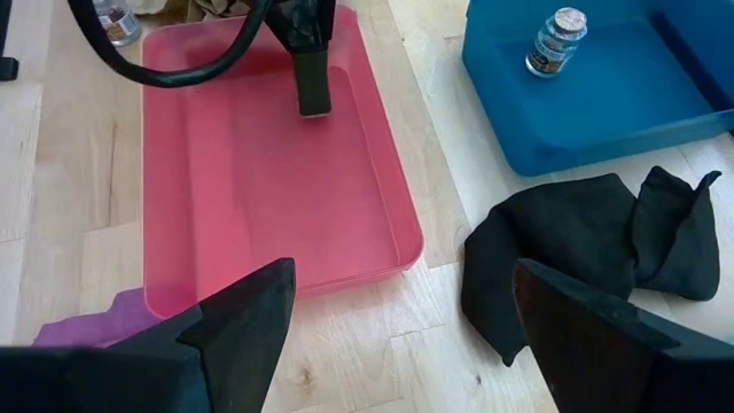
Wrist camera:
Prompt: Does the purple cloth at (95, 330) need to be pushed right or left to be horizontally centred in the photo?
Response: right

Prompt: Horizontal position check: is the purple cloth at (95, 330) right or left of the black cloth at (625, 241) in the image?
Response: left

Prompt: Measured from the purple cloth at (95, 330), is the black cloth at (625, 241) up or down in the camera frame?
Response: up

